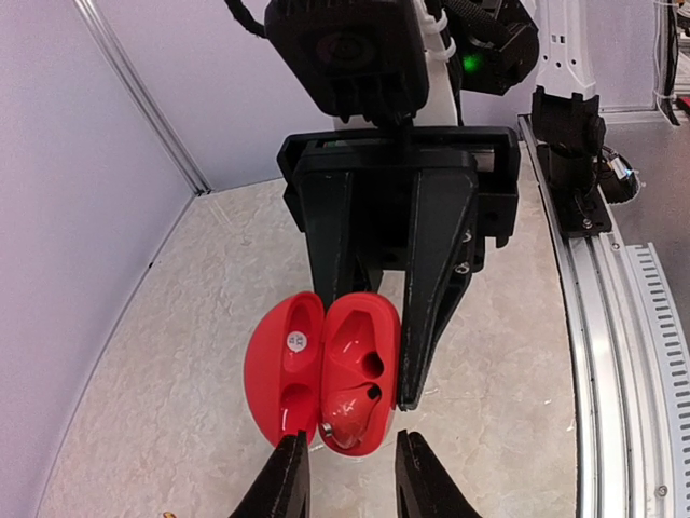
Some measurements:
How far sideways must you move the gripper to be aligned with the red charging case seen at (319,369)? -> left 0.9 centimetres
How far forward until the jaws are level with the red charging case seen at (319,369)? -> 1.9 centimetres
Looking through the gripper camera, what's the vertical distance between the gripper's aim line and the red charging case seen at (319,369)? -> up 1.2 centimetres
